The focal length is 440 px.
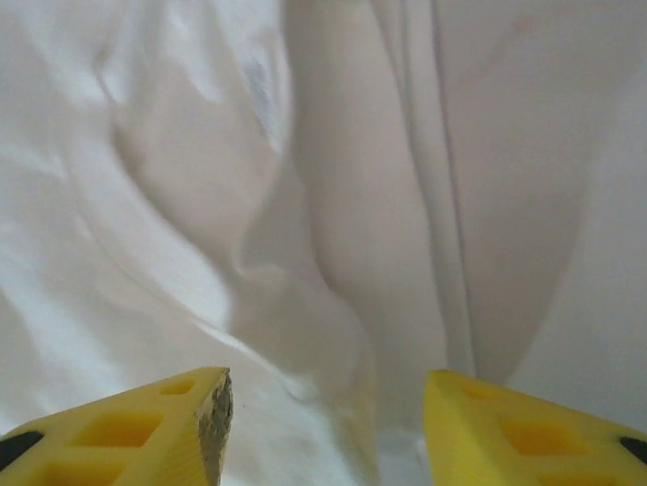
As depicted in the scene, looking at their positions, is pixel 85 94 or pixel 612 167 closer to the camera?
pixel 612 167

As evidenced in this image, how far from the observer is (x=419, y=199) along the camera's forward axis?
0.129 metres

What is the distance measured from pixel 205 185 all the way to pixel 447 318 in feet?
0.294

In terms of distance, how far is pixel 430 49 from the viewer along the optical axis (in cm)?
12.7

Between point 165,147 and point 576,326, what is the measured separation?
140 millimetres

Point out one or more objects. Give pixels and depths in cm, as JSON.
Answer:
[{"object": "cloth", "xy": [346, 301], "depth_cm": 13.7}]

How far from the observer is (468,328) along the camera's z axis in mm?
124

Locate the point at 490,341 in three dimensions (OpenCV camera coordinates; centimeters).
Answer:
(4.7, 2.8, 12.2)

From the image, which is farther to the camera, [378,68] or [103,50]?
[103,50]

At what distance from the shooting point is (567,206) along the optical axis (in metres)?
0.114

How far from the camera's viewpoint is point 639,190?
10.7cm

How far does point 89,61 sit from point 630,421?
0.206m

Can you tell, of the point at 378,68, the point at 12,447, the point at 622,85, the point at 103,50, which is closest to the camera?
the point at 12,447

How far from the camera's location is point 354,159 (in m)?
0.137

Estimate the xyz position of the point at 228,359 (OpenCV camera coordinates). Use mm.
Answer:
(-30, 37, 138)

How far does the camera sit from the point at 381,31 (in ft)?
0.435

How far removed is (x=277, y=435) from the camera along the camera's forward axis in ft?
0.435

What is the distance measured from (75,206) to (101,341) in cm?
5.0
